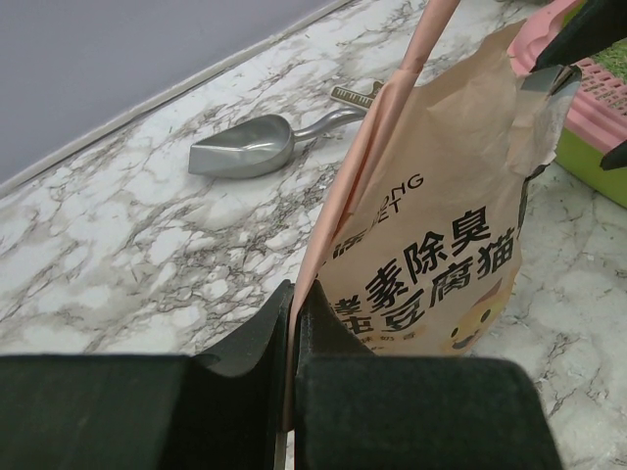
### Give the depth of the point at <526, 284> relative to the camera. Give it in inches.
14.5 in

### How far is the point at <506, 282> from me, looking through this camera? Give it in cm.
23.2 cm

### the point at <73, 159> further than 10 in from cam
Yes

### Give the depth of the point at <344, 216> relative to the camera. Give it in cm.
12.7 cm

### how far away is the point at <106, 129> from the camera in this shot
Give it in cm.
61.8 cm

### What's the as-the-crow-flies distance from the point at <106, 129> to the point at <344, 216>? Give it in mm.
628 mm

